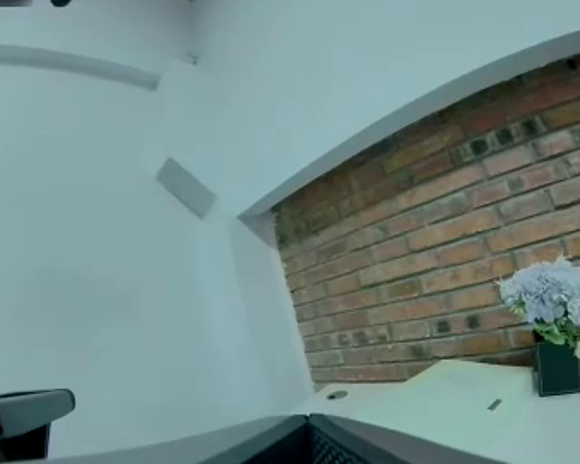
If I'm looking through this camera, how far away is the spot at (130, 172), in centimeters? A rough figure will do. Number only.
87
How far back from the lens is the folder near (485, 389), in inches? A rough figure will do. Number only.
13
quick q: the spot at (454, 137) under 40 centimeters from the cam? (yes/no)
no
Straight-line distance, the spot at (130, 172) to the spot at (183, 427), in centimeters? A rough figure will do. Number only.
87
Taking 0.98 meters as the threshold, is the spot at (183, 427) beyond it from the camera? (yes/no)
no
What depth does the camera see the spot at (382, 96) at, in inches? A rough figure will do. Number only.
22
